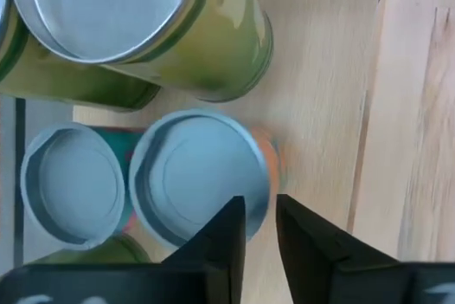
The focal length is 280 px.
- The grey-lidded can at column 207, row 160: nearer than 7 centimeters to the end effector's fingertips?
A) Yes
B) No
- A)
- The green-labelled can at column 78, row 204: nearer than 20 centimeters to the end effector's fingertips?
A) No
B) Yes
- B)
